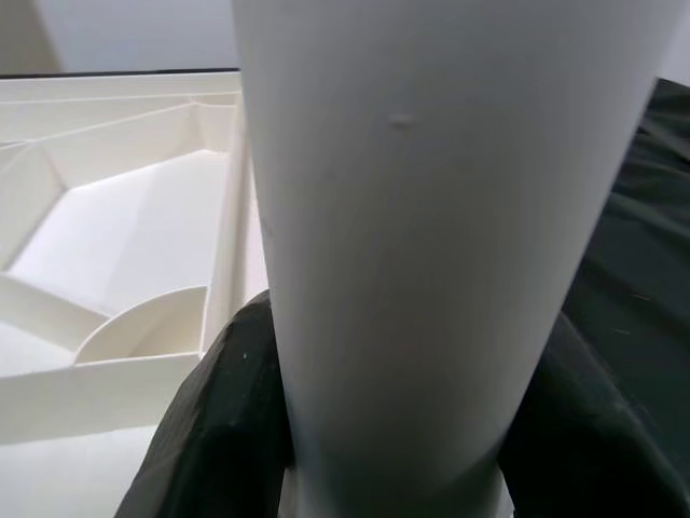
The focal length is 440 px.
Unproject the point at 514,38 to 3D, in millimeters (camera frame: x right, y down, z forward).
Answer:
(17, -21, 43)

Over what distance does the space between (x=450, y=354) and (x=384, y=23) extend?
0.037 meters

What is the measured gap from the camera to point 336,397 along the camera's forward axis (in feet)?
0.181

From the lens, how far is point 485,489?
0.064 m

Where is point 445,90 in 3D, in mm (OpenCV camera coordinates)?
(10, -17, 45)

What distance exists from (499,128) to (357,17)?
19mm

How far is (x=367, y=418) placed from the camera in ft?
0.181

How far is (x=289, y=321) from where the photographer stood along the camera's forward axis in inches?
2.20

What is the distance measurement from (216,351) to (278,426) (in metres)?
0.014

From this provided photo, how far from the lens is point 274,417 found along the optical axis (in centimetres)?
5.8

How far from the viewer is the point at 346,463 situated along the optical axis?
0.061 meters

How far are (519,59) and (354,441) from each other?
0.049 meters

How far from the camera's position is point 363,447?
58 millimetres

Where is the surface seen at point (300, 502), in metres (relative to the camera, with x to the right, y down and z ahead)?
(-0.007, 0.039, 0.068)

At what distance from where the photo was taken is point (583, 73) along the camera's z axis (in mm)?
45

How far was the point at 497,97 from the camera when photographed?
1.76 inches
